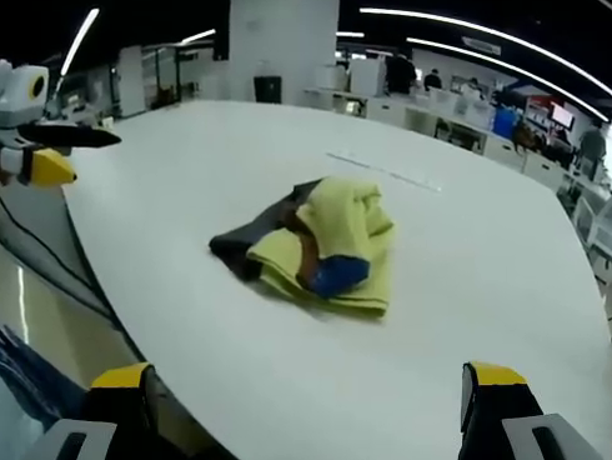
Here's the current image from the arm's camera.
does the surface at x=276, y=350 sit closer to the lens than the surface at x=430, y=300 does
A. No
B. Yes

B

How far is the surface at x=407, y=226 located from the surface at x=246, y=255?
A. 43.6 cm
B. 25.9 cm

B

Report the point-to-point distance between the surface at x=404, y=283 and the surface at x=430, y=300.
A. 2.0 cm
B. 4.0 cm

B

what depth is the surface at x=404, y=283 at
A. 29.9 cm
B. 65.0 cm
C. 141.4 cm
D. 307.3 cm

A

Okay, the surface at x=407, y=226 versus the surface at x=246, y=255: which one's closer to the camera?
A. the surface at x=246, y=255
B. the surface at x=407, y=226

A

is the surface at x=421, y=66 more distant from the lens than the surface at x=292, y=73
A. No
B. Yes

B

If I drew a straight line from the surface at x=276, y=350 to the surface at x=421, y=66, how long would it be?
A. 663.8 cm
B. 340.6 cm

A

